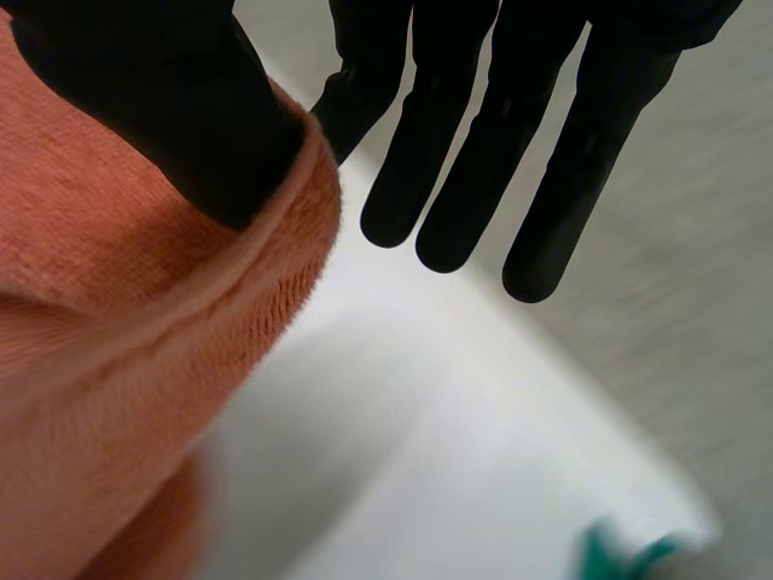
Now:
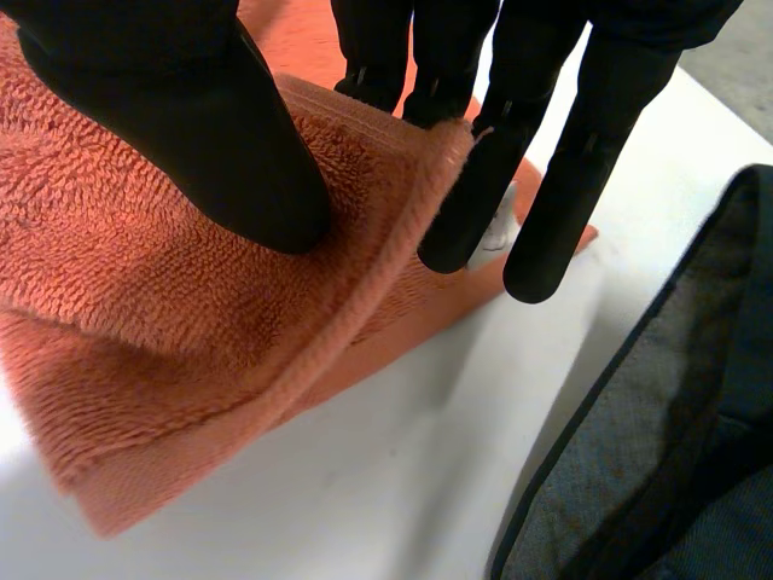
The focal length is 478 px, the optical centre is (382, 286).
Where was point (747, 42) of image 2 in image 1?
[581, 343]
